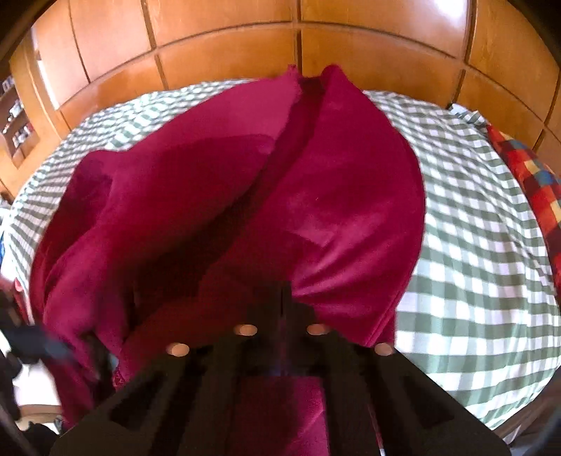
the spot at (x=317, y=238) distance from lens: 0.145 meters
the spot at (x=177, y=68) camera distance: 0.415 meters
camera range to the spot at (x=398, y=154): 0.179 meters
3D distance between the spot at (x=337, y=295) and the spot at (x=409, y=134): 0.261 meters
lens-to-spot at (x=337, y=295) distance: 0.130 meters
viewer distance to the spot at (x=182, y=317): 0.121 meters
